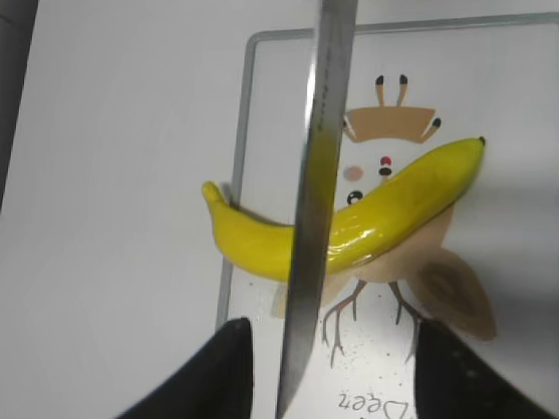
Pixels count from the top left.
Q: From the wrist camera, does the banana show up left or right of the gripper?
A: Right
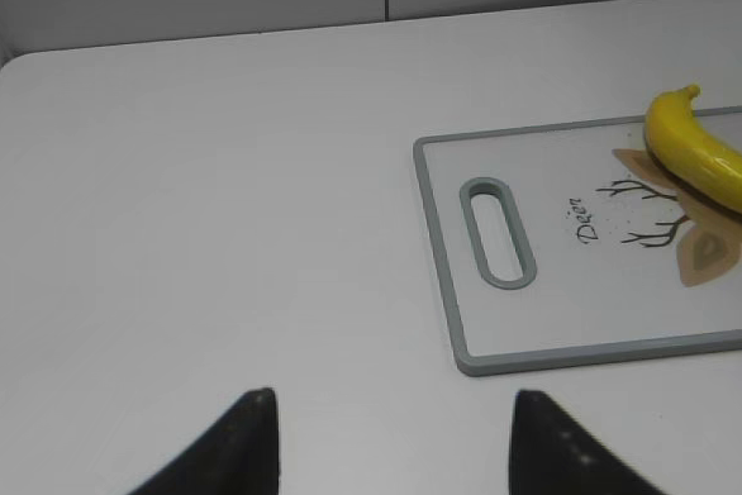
Q: From the wrist camera, does the banana show up left or right of the gripper?
A: Right
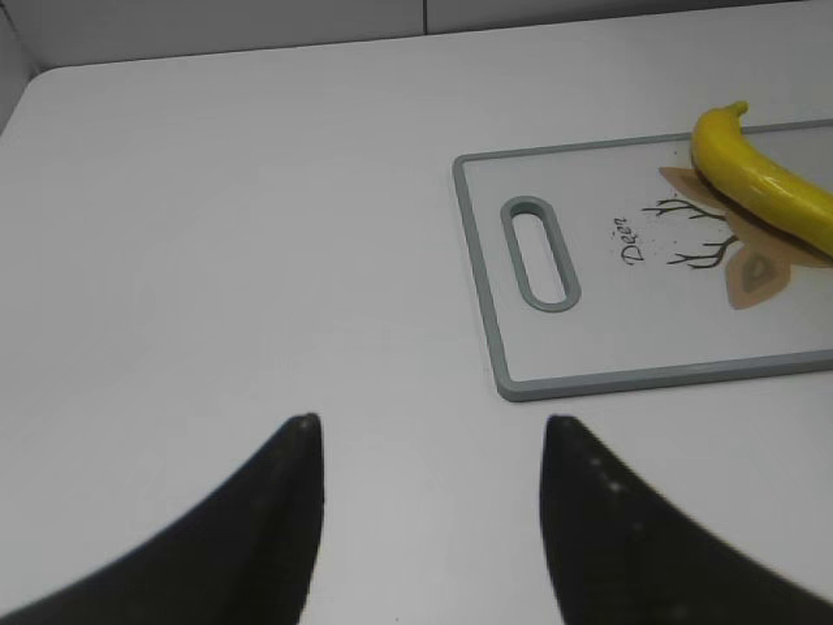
Q: From the wrist camera, does the handle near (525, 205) show up left or right of the gripper?
A: Right
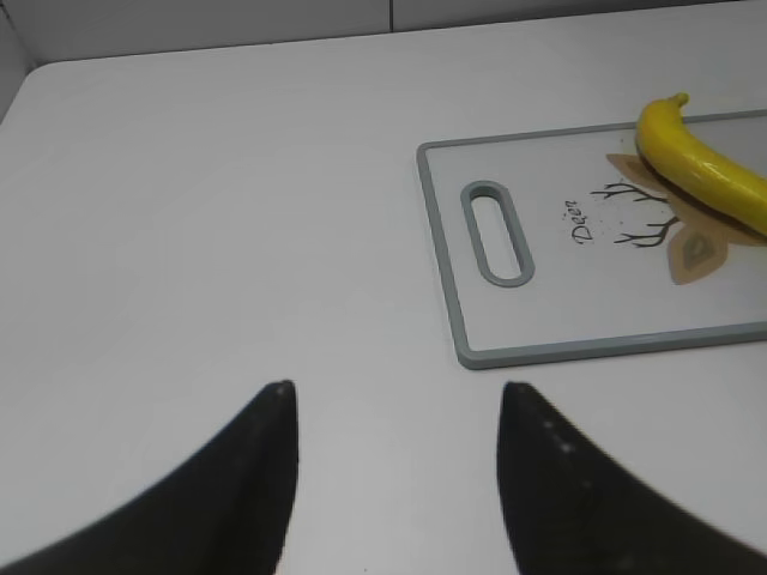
Q: From the wrist camera, does the banana show up left or right of the gripper?
A: Right
